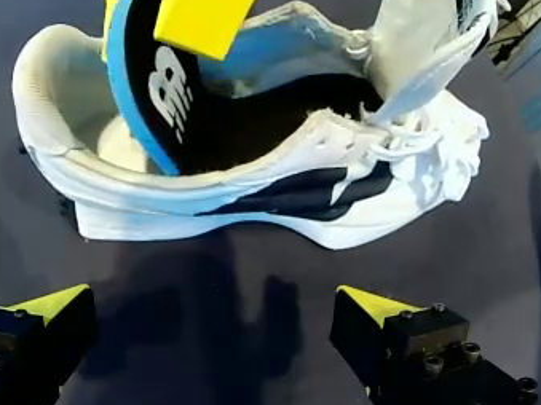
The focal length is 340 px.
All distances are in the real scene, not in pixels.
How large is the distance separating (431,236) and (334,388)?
132mm

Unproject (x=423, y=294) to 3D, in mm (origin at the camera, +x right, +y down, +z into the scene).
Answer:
(116, 70, 229)

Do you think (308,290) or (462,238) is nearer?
(308,290)

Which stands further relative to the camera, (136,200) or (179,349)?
(179,349)

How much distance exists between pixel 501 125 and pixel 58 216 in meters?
0.422

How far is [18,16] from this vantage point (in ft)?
0.669

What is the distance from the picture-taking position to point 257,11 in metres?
0.260

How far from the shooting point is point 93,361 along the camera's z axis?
0.539 feet

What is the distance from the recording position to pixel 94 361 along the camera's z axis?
16.5 centimetres

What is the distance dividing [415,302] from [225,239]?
0.146 metres

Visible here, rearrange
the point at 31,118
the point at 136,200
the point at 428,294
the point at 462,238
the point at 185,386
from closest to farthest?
the point at 31,118 → the point at 136,200 → the point at 185,386 → the point at 428,294 → the point at 462,238

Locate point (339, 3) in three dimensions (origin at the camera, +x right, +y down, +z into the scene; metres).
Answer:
(0.076, -0.193, 0.290)

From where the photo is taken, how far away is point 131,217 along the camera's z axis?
171 mm

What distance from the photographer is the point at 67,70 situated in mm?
111

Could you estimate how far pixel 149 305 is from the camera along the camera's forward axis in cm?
18.3

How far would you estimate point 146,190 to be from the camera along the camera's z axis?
0.116 meters

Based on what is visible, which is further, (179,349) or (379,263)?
(379,263)

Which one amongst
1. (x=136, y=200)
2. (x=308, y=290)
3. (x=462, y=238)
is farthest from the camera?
(x=462, y=238)

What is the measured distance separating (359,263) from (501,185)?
18.9 centimetres

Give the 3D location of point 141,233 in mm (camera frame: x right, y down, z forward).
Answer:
(-73, 19, 182)

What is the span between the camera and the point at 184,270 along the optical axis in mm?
193

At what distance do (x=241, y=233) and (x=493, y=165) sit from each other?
0.854 feet
